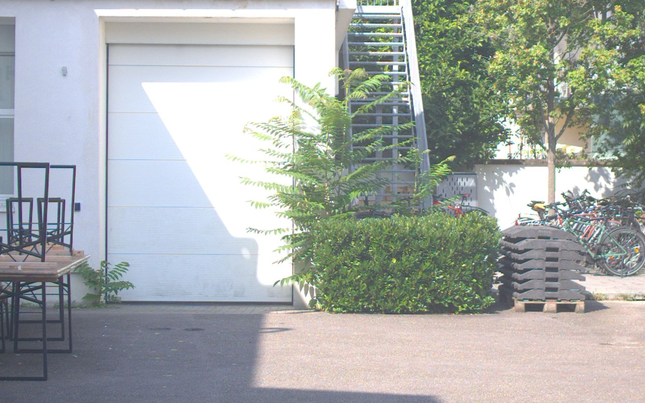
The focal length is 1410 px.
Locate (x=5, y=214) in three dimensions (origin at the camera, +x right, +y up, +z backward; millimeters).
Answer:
(-3965, -167, -17618)

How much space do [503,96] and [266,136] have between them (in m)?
11.6

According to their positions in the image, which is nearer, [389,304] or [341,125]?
[389,304]

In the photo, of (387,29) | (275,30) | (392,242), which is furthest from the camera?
(387,29)

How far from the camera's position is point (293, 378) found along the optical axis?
10.6 meters

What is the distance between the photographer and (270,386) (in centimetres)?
1013

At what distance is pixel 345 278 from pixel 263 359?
13.5 ft

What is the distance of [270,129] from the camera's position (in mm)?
18324

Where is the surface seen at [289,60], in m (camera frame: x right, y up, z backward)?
(-0.43, 1.83, -18.36)

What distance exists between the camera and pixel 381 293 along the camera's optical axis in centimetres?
1564

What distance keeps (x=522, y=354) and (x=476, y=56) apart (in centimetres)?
1746

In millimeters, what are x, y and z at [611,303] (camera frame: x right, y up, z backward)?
(3639, -1269, -17689)

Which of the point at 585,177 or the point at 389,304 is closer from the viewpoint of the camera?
the point at 389,304

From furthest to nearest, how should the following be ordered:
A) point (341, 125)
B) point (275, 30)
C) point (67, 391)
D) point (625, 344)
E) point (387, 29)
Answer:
1. point (387, 29)
2. point (275, 30)
3. point (341, 125)
4. point (625, 344)
5. point (67, 391)

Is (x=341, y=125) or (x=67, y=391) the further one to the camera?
(x=341, y=125)

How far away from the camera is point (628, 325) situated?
49.8 ft

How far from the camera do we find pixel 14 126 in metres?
18.3

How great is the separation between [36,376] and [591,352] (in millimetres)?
5164

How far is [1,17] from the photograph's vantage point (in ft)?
57.7

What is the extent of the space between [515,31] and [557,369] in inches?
558

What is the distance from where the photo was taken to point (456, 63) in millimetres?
28018

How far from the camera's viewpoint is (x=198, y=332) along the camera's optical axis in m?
13.7

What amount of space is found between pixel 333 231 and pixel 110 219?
11.0ft
